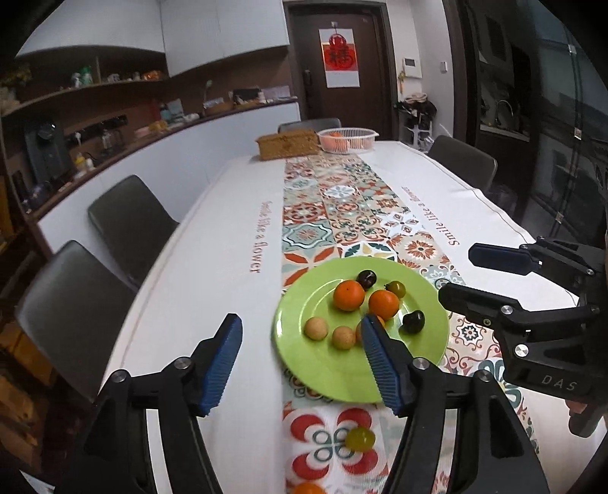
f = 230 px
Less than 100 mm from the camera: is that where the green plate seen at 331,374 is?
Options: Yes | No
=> No
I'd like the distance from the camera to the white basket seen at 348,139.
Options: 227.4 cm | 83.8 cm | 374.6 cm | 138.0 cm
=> 83.8 cm
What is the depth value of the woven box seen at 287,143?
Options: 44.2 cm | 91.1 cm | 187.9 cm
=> 91.1 cm
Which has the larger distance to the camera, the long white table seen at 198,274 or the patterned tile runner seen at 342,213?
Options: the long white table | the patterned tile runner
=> the patterned tile runner
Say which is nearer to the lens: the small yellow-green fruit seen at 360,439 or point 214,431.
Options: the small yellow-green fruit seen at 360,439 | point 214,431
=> the small yellow-green fruit seen at 360,439
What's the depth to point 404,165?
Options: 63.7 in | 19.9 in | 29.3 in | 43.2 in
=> 29.3 in
